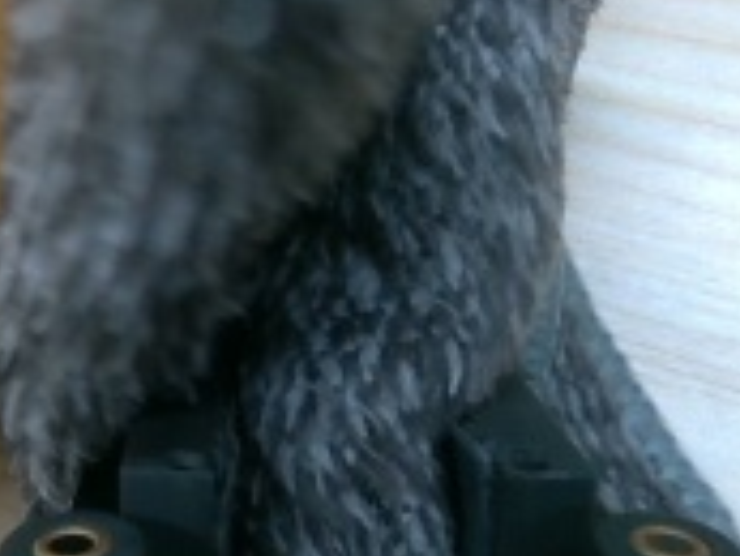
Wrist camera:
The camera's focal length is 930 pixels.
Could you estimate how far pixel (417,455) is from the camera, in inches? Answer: 3.1 in
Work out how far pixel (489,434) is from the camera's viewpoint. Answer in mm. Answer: 79 mm
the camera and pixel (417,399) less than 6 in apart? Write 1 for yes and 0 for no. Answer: 1
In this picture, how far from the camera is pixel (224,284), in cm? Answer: 8.1 cm
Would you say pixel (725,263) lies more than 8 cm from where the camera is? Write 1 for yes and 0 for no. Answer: 1
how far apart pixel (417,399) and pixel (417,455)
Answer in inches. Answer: 0.2 in
